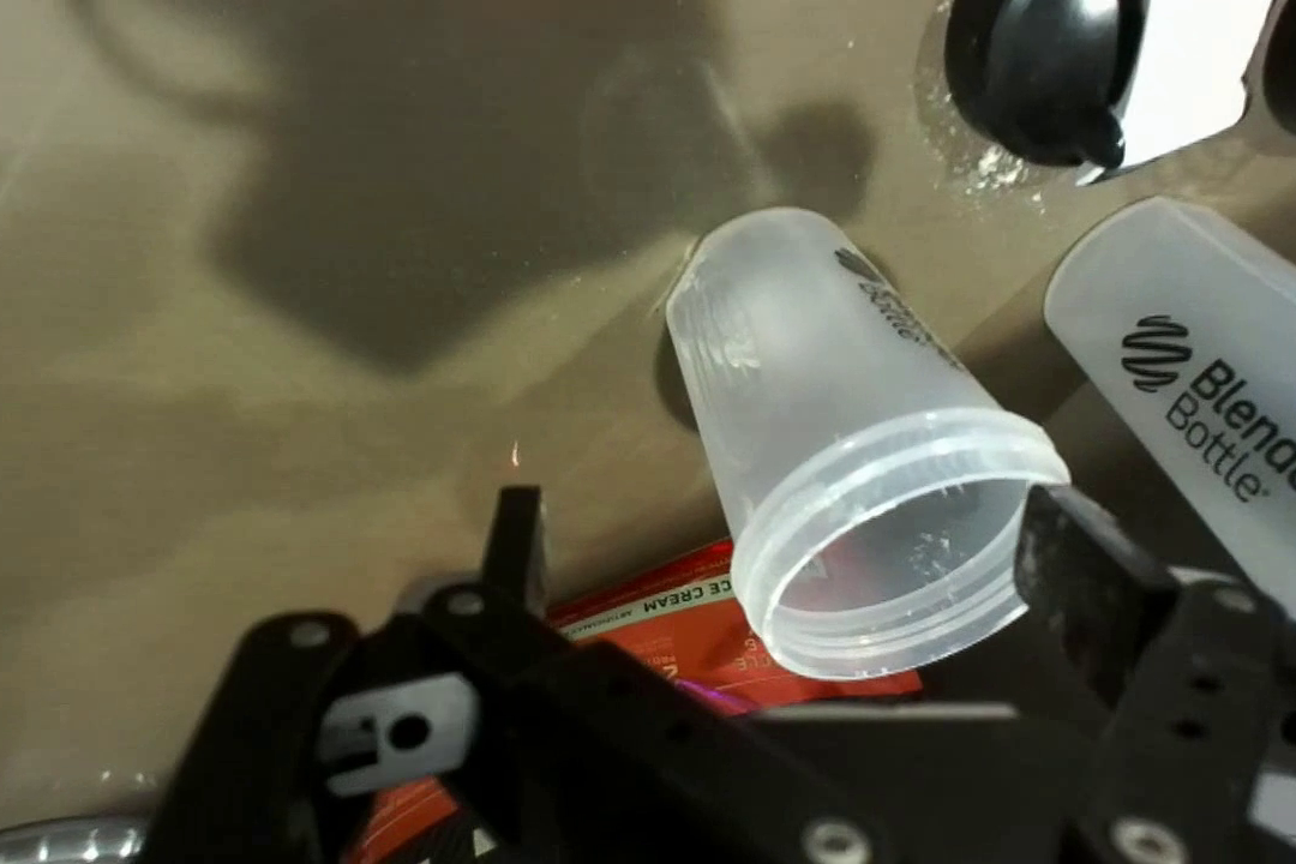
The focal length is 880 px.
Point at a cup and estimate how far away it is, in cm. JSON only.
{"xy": [810, 336], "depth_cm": 24.6}
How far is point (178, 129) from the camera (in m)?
0.241
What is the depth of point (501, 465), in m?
0.360
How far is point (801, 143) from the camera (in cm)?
28.7
